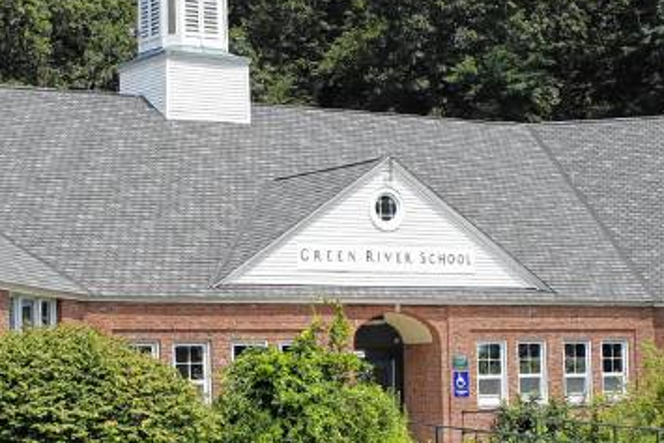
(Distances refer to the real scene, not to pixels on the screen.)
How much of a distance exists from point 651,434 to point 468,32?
84.1 ft

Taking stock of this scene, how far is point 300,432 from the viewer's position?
87.5 feet

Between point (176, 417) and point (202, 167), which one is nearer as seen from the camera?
point (176, 417)

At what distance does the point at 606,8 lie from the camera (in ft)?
194

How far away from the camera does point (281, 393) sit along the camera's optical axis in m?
26.7

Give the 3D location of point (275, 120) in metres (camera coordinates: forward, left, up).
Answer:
(41.97, 1.31, 2.37)

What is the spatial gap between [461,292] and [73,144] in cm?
899

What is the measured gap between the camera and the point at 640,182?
42.8m

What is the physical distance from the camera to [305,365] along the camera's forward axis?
27.1m

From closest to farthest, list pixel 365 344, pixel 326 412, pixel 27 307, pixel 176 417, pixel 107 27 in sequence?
pixel 176 417 < pixel 326 412 < pixel 27 307 < pixel 365 344 < pixel 107 27

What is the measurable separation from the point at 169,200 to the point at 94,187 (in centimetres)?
157

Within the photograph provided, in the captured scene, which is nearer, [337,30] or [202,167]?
[202,167]

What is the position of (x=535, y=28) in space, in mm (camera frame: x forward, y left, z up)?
(56001, -6410, 6052)

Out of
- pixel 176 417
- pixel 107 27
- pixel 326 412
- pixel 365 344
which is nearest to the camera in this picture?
pixel 176 417

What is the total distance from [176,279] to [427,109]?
2372cm

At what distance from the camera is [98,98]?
133 feet

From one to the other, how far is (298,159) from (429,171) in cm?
317

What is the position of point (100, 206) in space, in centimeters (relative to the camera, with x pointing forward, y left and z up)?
(3669, 475, 30)

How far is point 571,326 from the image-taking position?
3811 centimetres

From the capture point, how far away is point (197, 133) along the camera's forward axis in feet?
132

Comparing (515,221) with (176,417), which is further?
(515,221)

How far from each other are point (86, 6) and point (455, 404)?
67.6 ft

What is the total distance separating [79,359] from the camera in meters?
21.7
